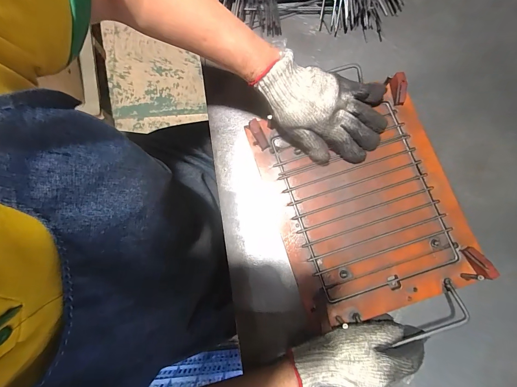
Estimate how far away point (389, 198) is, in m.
0.385
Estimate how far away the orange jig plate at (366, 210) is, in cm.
38.5
